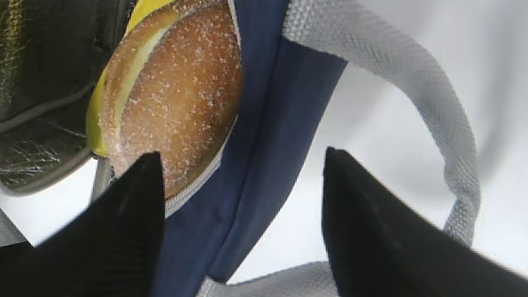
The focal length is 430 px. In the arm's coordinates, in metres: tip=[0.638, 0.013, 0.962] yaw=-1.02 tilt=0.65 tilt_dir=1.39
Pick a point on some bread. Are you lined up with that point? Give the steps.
Bread: pixel (178, 92)
Spot straight below the gripper: (374, 126)
Gap right in the image ≈ -0.044 m
Gap up in the image ≈ 0.024 m
Image right, in the arm's axes = (cos(yaw), sin(yaw)) = (cos(-1.02), sin(-1.02)) = (0.523, -0.852)
Image up, in the arm's axes = (-sin(yaw), cos(yaw)) = (0.852, 0.523)
Move = gap right × image right + gap up × image up = -0.044 × (0.523, -0.852) + 0.024 × (0.852, 0.523) = (-0.003, 0.050) m
New position = tip + move = (0.638, 0.013) + (-0.003, 0.050) = (0.635, 0.063) m
Length of the move = √((-0.003)² + 0.050²) = 0.050 m
Lined up (within 0.02 m)? 0.050 ≥ 0.02, so no
